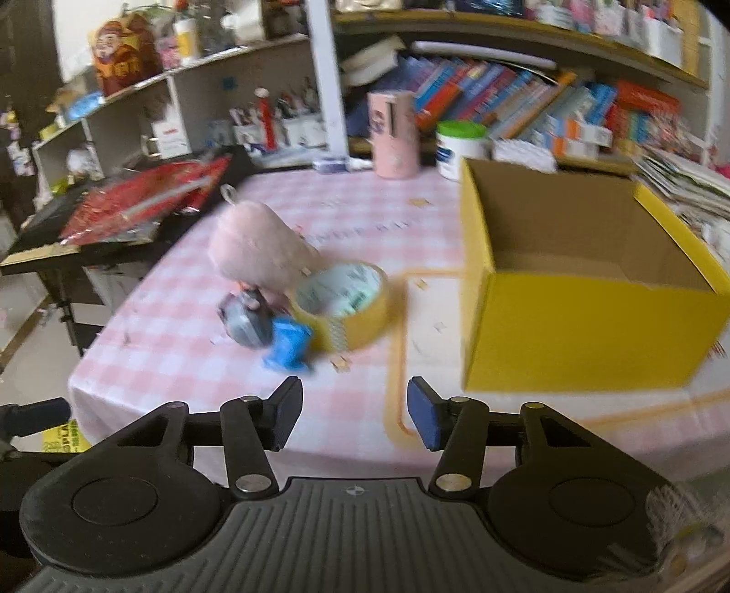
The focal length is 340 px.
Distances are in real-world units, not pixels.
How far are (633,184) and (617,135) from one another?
0.521 meters

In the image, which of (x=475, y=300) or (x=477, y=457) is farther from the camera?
(x=475, y=300)

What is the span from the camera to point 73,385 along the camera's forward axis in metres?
0.296

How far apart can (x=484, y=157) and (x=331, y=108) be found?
1.030ft

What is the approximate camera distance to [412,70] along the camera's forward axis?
60.1cm

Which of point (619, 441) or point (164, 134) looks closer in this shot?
point (619, 441)

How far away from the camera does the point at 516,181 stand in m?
0.335

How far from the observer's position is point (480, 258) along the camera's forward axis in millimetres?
206

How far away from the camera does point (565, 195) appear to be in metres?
0.328

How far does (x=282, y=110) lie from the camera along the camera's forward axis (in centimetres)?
79.1

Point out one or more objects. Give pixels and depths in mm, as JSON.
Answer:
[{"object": "blue packet", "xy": [289, 345], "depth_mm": 277}]

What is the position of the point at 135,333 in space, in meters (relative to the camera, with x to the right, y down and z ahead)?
(-0.263, 0.036, 0.354)

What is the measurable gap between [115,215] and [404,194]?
0.535m

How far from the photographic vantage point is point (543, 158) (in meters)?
0.531

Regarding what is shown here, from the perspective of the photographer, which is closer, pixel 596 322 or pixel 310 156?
pixel 596 322

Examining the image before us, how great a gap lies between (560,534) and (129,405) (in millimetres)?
351

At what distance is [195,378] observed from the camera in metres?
0.295

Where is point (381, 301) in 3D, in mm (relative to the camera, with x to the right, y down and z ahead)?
(26, -2, 298)
